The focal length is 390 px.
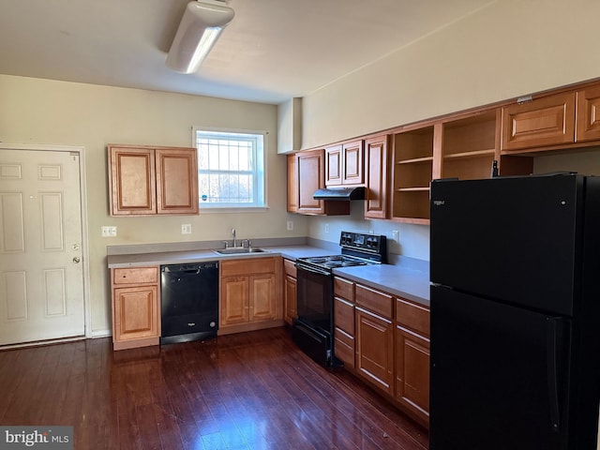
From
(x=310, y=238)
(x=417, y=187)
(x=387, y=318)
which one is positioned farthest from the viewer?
(x=310, y=238)

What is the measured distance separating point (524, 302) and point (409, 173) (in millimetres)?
1849

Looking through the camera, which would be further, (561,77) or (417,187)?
(417,187)

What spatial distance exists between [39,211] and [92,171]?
0.65 metres

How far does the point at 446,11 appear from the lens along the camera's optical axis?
246 cm

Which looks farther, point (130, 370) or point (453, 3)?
point (130, 370)

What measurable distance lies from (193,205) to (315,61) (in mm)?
2066

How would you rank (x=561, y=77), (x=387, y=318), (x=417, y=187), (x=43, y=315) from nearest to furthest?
1. (x=561, y=77)
2. (x=387, y=318)
3. (x=417, y=187)
4. (x=43, y=315)

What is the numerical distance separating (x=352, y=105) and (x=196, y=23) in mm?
1753

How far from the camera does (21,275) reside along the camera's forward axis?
13.0 ft

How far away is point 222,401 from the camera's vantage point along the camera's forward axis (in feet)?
9.69

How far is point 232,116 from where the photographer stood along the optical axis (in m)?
4.84

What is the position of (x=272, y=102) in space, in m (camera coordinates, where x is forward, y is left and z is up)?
(4.94, 0.35, 1.55)

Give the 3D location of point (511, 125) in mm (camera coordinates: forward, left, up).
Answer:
(2277, -1236, 584)

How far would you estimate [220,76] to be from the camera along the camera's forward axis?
382 cm

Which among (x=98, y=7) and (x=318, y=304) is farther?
(x=318, y=304)

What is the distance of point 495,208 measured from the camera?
1.74m

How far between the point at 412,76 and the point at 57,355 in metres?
4.10

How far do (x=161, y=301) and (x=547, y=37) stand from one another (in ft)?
12.4

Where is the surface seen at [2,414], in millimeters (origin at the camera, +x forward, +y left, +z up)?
(2729, 2085, -1330)

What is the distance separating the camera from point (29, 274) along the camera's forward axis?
13.1 feet

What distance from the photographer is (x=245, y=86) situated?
4191 millimetres

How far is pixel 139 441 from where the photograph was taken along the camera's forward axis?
246 centimetres
